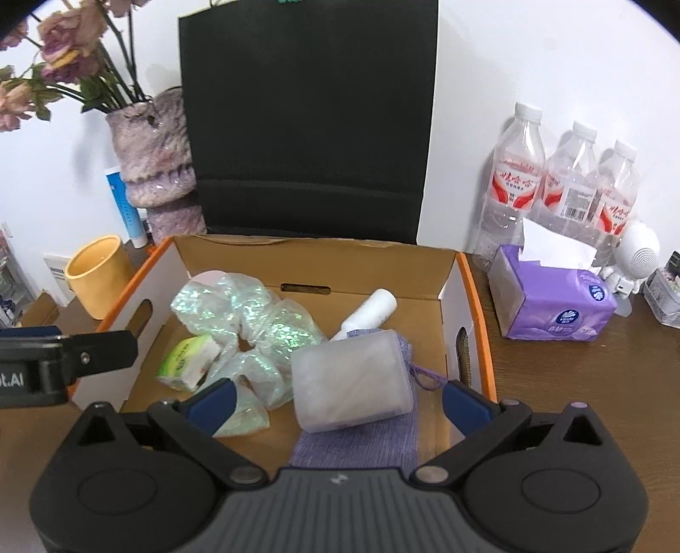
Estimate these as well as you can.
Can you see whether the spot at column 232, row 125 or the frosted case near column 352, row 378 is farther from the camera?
The spot at column 232, row 125.
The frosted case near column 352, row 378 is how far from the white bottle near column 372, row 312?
Approximately 95 mm.
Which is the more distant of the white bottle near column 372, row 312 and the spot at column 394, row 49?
The white bottle near column 372, row 312.
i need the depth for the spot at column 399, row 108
Approximately 224 mm.
